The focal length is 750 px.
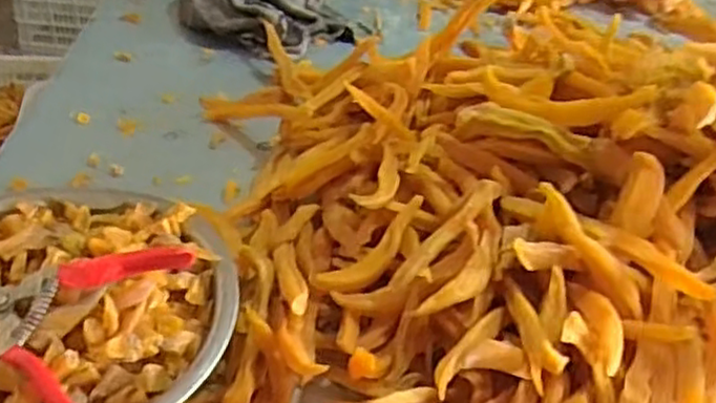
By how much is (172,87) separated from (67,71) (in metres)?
0.12

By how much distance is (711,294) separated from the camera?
0.53 metres

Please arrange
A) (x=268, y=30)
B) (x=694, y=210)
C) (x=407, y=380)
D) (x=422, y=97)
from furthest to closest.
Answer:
(x=268, y=30) → (x=422, y=97) → (x=694, y=210) → (x=407, y=380)

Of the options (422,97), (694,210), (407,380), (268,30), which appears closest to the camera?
(407,380)

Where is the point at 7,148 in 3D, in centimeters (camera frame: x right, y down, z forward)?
(-35.7, -5.4, 73.3)

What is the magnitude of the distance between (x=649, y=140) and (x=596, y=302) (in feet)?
0.50

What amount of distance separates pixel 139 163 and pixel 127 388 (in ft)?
1.11

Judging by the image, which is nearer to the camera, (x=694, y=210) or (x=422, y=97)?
(x=694, y=210)

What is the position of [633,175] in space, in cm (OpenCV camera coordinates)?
(20.2, -1.9, 57.3)

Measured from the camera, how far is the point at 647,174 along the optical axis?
57.0cm

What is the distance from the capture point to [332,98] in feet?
2.52

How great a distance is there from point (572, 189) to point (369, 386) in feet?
0.79

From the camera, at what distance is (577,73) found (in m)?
0.73

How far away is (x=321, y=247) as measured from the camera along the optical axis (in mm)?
625

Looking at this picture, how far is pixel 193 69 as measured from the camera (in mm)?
889

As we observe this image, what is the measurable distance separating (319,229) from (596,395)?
10.43 inches

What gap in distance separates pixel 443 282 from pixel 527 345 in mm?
76

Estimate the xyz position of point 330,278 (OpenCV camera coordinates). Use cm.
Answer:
(-2.2, 6.0, 57.6)

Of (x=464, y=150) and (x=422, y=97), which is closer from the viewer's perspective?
(x=464, y=150)

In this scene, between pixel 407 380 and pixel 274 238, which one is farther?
pixel 274 238

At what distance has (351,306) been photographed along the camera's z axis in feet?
1.80

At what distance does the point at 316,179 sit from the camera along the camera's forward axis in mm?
682

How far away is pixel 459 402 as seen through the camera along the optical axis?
0.53m
